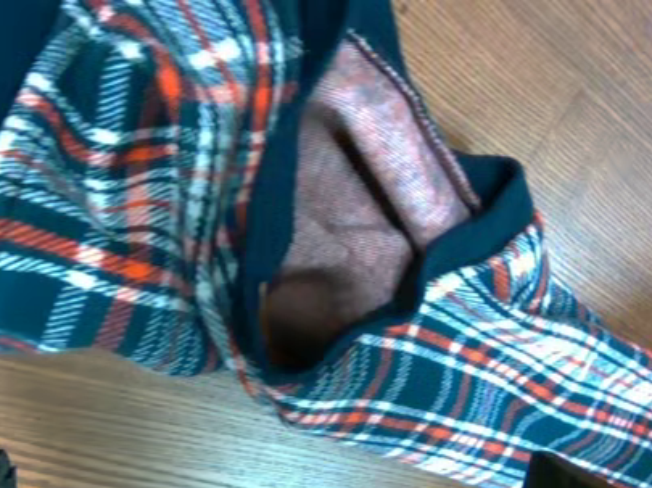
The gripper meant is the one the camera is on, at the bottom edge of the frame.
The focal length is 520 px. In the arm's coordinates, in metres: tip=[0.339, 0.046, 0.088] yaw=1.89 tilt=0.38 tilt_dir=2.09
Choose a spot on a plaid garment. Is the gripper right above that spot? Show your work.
Plaid garment: pixel (108, 252)
Where the gripper would land: (177, 306)
Offset right in the image ≈ -0.019 m
Offset up in the image ≈ 0.020 m
Image right, in the arm's axes = (cos(yaw), sin(yaw)) = (cos(1.89), sin(1.89)) = (-0.314, 0.949)
Image up, in the arm's axes = (-sin(yaw), cos(yaw)) = (-0.949, -0.314)
Move = offset right × image right + offset up × image up = -0.019 × (-0.314, 0.949) + 0.020 × (-0.949, -0.314) = (-0.013, -0.024) m
Target = tip + move = (0.339, 0.046) + (-0.013, -0.024) = (0.326, 0.022) m
Distance to move = √((-0.013)² + (-0.024)²) = 0.027 m
Lined up (within 0.02 m)? 0.027 ≥ 0.02, so no
